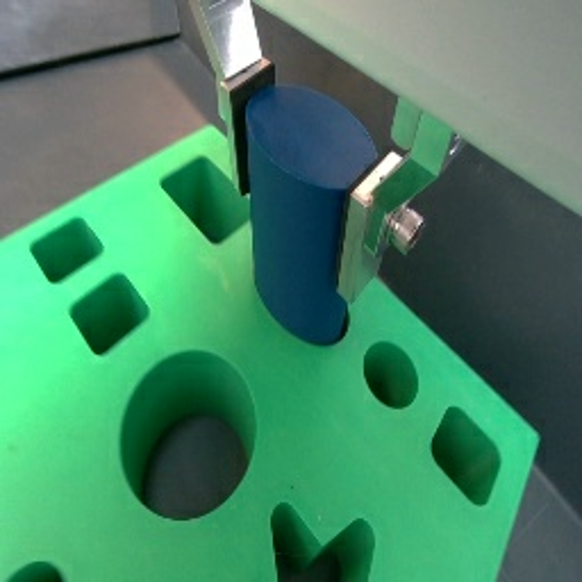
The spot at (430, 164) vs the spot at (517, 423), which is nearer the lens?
the spot at (430, 164)

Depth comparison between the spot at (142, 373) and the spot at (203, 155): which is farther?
the spot at (203, 155)

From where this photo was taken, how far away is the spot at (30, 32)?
about 32.2 cm

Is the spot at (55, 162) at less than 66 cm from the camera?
yes

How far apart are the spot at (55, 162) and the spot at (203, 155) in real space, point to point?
about 13.8 cm

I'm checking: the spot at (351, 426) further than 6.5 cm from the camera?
yes

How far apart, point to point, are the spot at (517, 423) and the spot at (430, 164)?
about 11.5 cm

